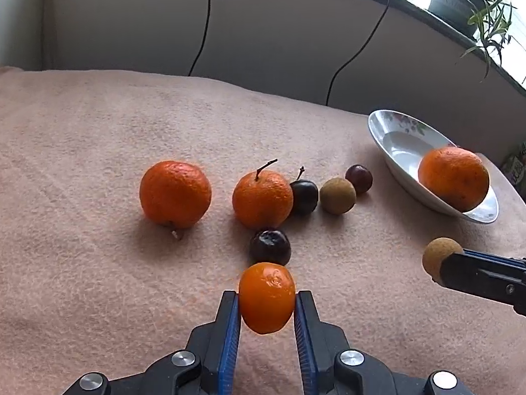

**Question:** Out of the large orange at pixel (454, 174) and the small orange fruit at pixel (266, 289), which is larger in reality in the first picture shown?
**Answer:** large orange

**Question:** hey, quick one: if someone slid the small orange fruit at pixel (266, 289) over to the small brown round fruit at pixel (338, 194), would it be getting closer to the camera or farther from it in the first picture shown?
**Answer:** farther

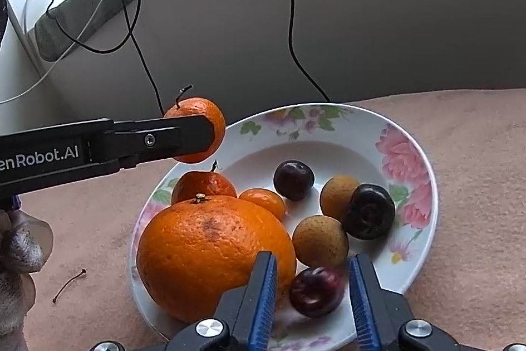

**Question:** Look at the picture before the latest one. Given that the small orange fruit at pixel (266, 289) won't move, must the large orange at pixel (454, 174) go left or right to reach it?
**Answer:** left

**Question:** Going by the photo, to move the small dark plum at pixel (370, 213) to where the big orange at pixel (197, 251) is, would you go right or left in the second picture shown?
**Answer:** left

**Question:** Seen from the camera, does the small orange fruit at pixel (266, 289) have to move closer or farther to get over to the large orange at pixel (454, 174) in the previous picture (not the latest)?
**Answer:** farther

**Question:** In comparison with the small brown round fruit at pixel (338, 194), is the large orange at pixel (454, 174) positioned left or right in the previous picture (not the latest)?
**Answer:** right

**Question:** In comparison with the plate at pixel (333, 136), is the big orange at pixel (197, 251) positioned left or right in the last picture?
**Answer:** left

